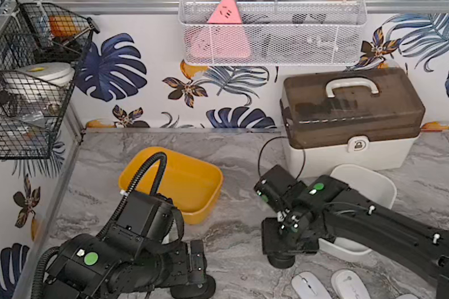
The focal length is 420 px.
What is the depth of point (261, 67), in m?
1.11
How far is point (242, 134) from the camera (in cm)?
124.2
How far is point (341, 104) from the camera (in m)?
0.98
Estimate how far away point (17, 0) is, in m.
0.92
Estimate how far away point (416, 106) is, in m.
1.01
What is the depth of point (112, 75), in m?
1.12
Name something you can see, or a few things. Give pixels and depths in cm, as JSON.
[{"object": "black wire basket", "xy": [12, 87], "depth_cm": 81.8}, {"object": "white bowl in basket", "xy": [38, 79], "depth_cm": 80.8}, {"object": "pink triangle object", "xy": [223, 37], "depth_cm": 88.7}]
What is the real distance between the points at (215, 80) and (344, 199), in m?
0.65
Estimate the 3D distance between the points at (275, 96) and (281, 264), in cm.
49.2
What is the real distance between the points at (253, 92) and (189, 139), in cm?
22.8
